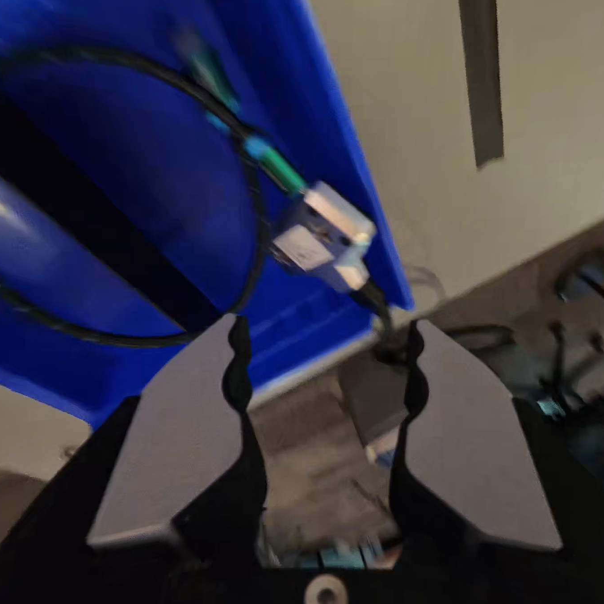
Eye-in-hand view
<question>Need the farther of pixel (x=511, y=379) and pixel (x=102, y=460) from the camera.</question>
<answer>pixel (x=511, y=379)</answer>
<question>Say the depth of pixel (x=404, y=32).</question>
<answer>approximately 241 mm</answer>
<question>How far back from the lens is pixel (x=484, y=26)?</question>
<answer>approximately 248 mm</answer>
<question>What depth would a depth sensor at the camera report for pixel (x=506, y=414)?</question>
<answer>approximately 78 mm</answer>
